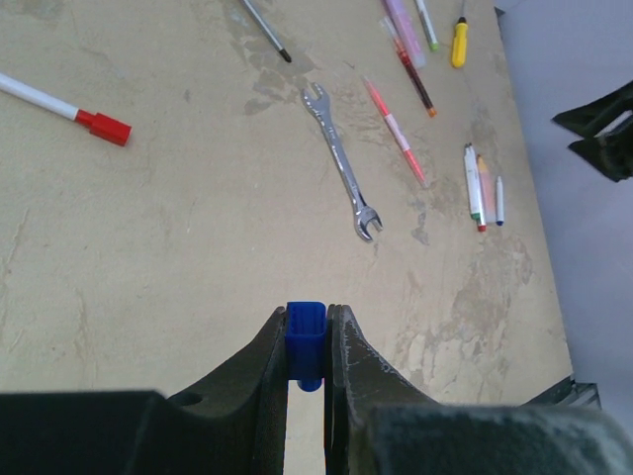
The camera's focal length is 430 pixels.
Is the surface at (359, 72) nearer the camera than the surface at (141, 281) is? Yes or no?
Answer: No
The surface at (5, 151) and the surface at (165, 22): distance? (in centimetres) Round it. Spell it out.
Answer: Seventeen centimetres
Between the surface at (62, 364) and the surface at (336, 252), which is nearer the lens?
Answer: The surface at (62, 364)
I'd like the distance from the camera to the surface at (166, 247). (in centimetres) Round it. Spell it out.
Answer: Thirty-two centimetres
